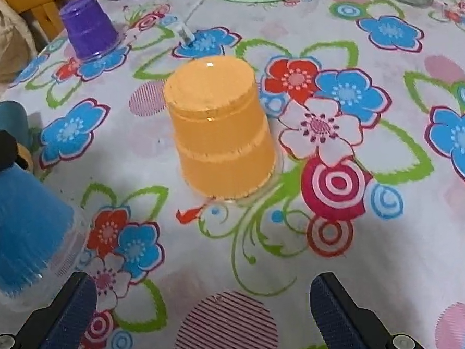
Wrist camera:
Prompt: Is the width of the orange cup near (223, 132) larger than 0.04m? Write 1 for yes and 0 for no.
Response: 1

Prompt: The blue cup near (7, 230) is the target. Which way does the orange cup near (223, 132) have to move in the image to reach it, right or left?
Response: left

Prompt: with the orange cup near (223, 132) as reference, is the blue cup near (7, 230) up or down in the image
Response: down

